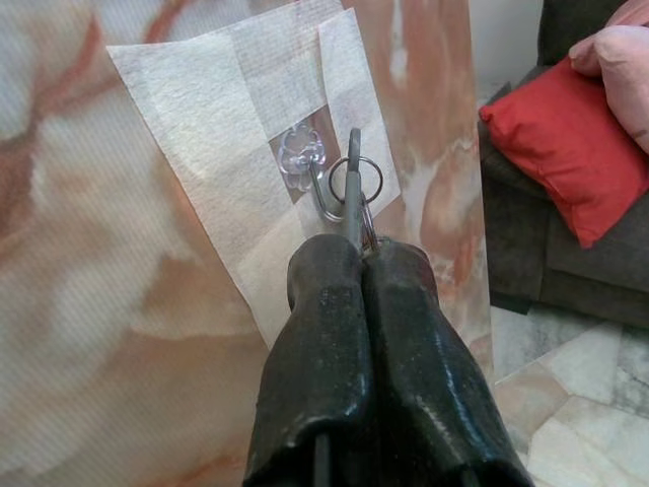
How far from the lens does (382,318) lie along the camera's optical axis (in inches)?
2.66

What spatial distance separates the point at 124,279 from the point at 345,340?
7.4 centimetres

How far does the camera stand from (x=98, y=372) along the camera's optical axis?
0.353ft

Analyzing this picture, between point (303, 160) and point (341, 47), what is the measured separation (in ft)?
0.157

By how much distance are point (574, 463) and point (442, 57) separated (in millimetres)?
940

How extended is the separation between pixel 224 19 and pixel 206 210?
0.184 feet

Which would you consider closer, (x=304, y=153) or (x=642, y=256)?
(x=304, y=153)

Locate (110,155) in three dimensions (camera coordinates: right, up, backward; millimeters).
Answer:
(-53, 21, -102)

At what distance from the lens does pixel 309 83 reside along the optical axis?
149mm

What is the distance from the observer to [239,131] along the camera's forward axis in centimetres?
12.9

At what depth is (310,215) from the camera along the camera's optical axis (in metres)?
0.159

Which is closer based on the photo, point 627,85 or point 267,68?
point 267,68

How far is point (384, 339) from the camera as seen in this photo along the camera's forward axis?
64 mm

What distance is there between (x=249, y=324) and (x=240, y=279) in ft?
0.058

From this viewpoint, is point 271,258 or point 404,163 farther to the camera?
point 404,163

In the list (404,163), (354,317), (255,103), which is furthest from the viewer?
(404,163)

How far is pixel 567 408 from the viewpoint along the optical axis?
2.982ft

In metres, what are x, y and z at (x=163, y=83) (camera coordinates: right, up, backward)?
(-0.043, 0.042, -0.109)

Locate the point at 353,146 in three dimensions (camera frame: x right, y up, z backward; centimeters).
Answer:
(1.1, 3.7, -16.1)

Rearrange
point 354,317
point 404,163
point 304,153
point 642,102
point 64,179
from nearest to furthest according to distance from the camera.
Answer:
point 354,317 → point 64,179 → point 304,153 → point 404,163 → point 642,102

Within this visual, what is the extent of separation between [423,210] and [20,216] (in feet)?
0.616

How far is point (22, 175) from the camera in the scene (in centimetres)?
8.9

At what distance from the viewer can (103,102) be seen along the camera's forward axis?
0.099 meters
